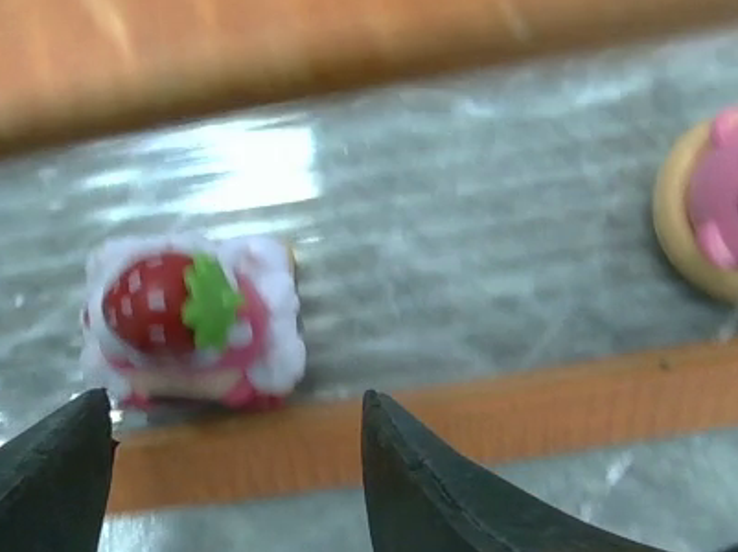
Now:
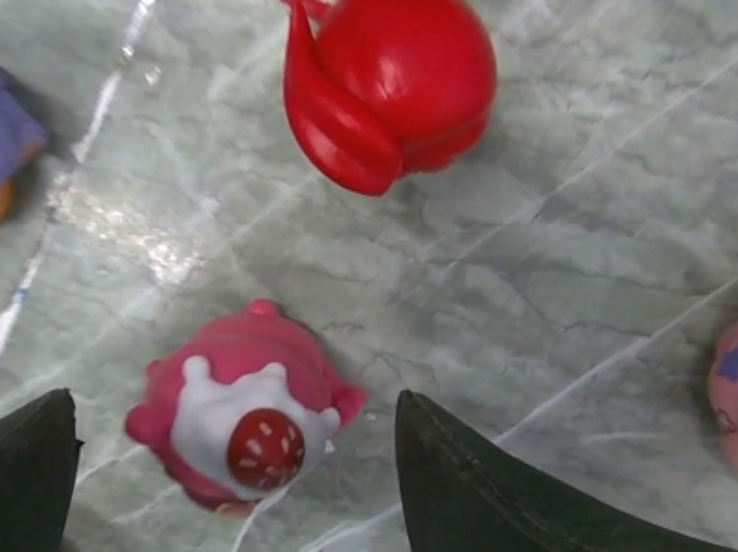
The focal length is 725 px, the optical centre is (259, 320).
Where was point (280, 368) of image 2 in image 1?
moved
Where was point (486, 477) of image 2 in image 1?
on the gripper
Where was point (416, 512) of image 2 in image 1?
on the gripper
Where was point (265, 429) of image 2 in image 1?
moved
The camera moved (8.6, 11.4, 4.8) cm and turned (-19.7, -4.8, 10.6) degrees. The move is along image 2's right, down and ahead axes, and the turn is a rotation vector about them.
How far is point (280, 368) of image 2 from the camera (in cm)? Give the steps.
Same point in image 1: it moved, so can't triangulate
Depth ≈ 13.1 cm
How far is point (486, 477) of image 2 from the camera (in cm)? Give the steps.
Same point in image 1: it moves with the camera, so can't triangulate
Depth ≈ 9.6 cm
